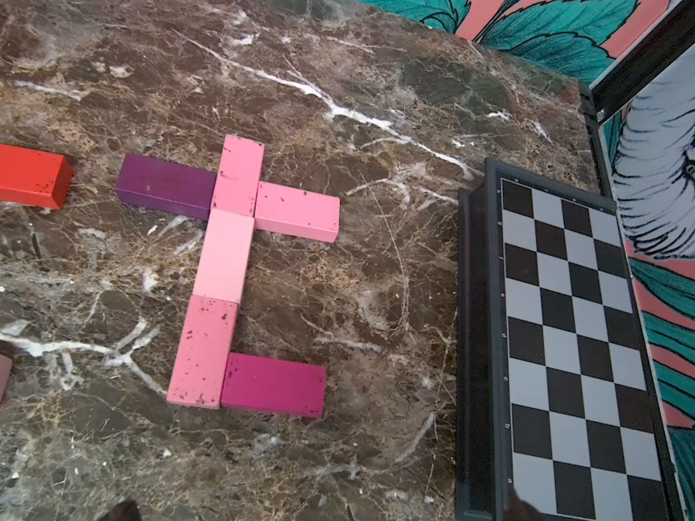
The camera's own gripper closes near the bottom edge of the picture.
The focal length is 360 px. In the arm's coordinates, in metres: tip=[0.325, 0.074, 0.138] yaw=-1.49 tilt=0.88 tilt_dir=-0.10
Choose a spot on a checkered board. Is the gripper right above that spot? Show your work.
Checkered board: at (576, 344)
Where the gripper would land: (274, 493)
Offset right in the image ≈ 0.201 m
Offset up in the image ≈ 0.089 m
Image right, in the arm's axes = (cos(yaw), sin(yaw)) = (cos(-1.49), sin(-1.49)) = (0.081, -0.997)
Image up, in the arm's axes = (-sin(yaw), cos(yaw)) = (0.997, 0.081)
Move = offset right · image right + offset up · image up = 0.201 · (0.081, -0.997) + 0.089 · (0.997, 0.081) = (0.105, -0.193) m
Target = tip + move = (0.325, 0.074) + (0.105, -0.193) = (0.430, -0.119) m
Length of the move = √(0.105² + (-0.193)²) = 0.220 m
Lined up (within 0.02 m)? 0.220 ≥ 0.02, so no
